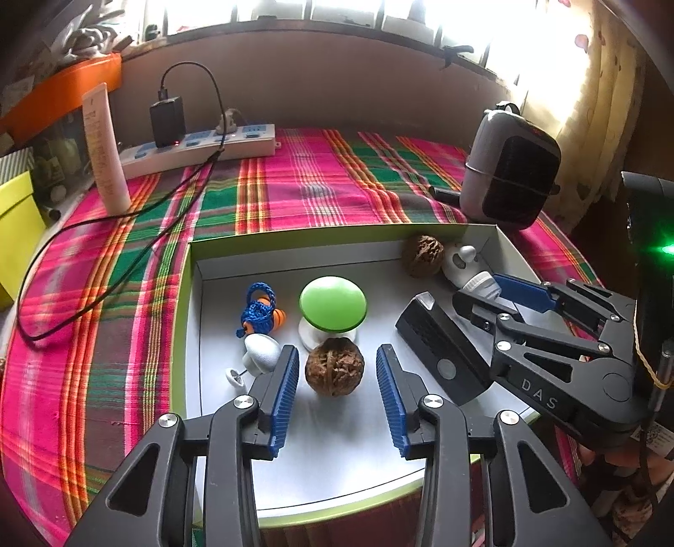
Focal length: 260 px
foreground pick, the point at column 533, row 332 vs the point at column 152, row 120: The point at column 533, row 332
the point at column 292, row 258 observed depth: 16.6 cm
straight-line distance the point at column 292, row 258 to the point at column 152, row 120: 29.7 cm
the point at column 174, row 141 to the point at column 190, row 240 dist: 20.3 cm
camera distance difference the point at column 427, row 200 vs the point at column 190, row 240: 7.5 cm
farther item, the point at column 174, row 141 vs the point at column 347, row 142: The point at column 347, row 142
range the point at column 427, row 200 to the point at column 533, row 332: 19.8 cm
